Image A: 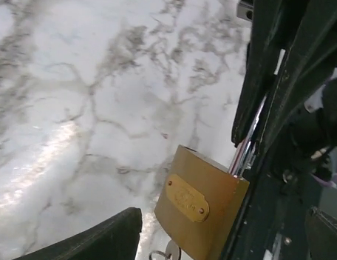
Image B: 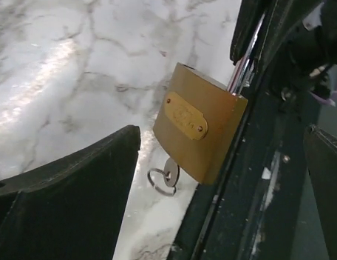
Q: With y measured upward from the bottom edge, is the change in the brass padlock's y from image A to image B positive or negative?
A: positive
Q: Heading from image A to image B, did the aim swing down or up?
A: down
